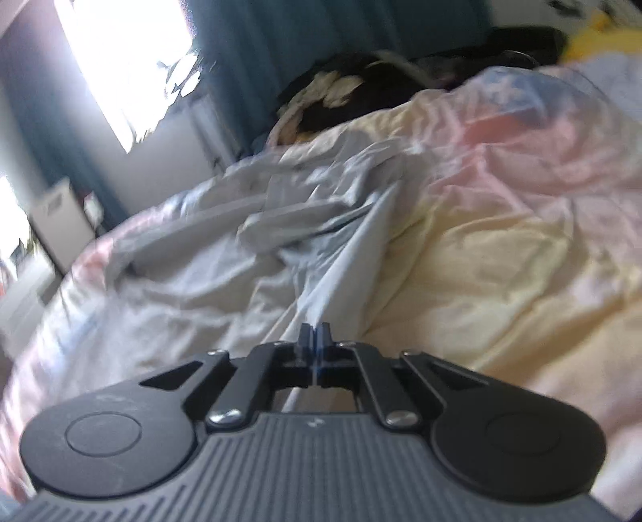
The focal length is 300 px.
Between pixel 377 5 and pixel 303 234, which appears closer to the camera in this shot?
pixel 303 234

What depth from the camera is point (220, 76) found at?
1.243 meters

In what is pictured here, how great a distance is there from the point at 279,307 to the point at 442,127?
1.254 ft

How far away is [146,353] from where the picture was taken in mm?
258

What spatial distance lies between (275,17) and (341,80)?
560 millimetres

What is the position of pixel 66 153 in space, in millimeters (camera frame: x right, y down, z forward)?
(-1619, -699, 1359)

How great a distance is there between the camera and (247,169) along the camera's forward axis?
1.658 ft

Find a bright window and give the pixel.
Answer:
(124,60)

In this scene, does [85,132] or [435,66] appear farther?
[85,132]

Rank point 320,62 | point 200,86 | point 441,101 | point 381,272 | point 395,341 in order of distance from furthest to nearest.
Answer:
point 320,62 > point 200,86 > point 441,101 > point 381,272 > point 395,341

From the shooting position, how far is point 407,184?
0.322 metres

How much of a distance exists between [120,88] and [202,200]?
5.482 ft

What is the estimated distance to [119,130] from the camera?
1.486m

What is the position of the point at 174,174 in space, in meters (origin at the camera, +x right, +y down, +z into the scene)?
(-0.854, -0.523, 1.640)

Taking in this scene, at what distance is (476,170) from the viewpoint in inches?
11.73

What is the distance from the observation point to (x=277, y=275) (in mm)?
293

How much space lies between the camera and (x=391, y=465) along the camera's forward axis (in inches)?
1.77

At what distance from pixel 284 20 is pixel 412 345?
5.289 feet

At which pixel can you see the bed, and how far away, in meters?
(502, 249), 0.210 meters
